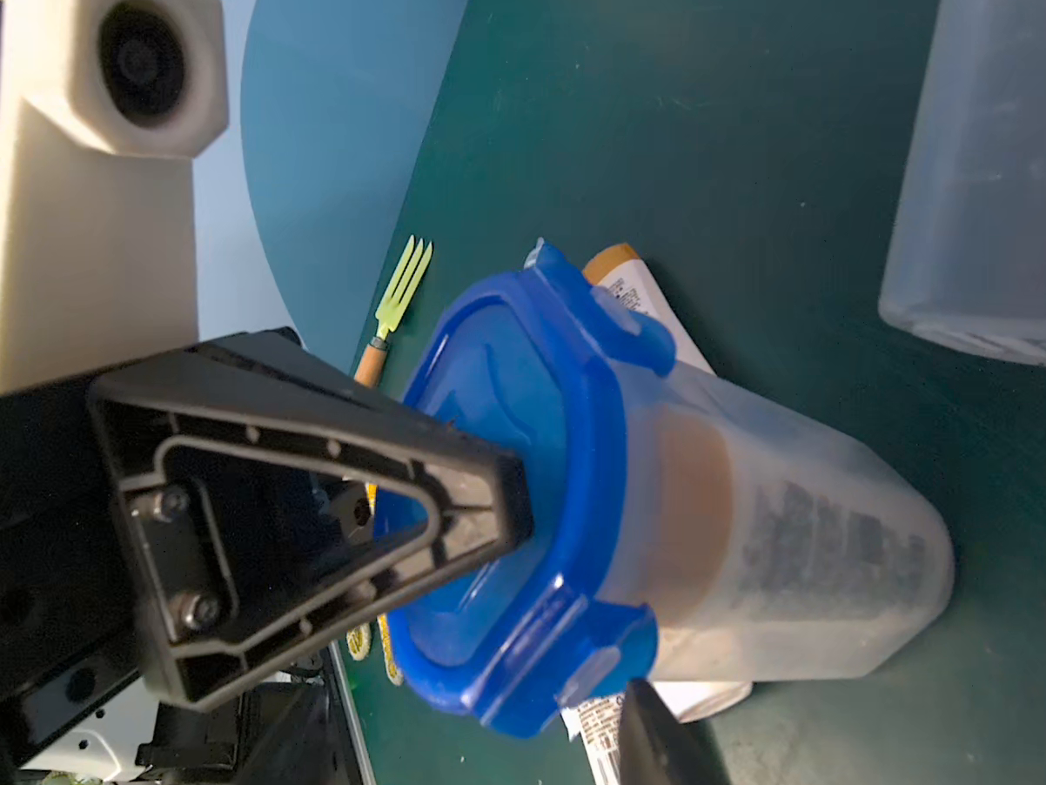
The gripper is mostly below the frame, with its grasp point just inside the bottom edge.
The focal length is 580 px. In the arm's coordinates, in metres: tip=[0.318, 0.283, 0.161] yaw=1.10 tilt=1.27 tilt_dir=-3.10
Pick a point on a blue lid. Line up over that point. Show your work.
Blue lid: pixel (508, 643)
Where the gripper would land: (514, 726)
Offset right in the picture ~ 0.005 m
Offset up in the picture ~ 0.012 m
Picture right, in the arm's axes = (cos(yaw), sin(yaw)) = (cos(1.10), sin(1.10)) = (0.454, 0.891)
Picture up, in the arm's axes = (-sin(yaw), cos(yaw)) = (-0.891, 0.454)
Move = offset right * picture right + offset up * picture up = 0.005 * (0.454, 0.891) + 0.012 * (-0.891, 0.454) = (-0.008, 0.010) m
New position = tip + move = (0.318, 0.283) + (-0.008, 0.010) = (0.310, 0.293) m
Distance to move = sqrt((-0.008)**2 + 0.010**2) = 0.013 m
Lined up before moving (within 0.02 m)? 0.013 < 0.02, so yes
